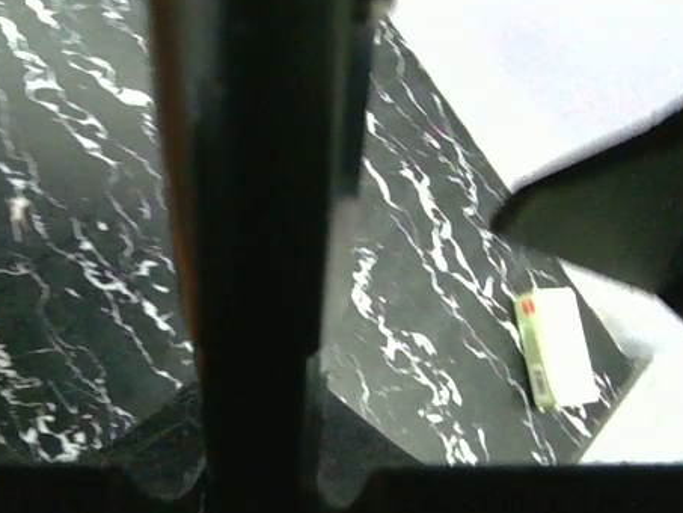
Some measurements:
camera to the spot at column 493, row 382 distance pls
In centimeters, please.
Close to 66.6 centimeters.

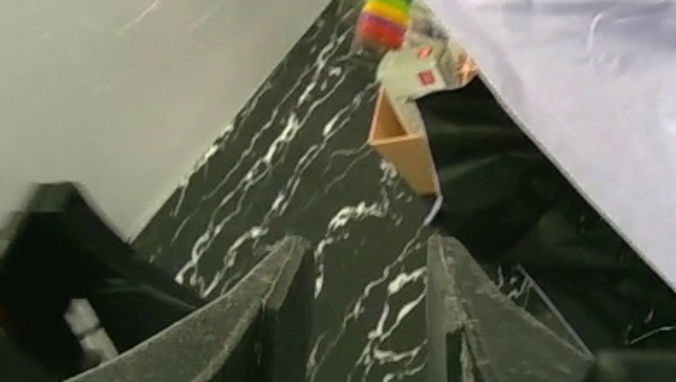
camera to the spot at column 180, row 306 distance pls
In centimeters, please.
Close to 33.5 centimeters.

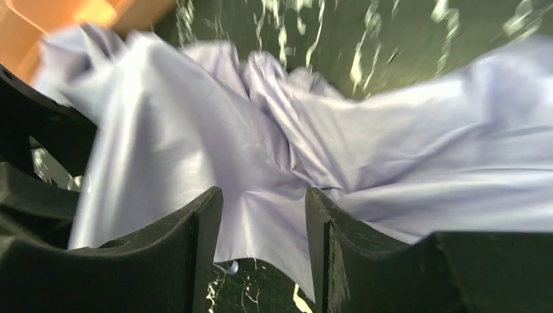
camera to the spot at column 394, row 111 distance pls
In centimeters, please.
Close to 21.5 centimeters.

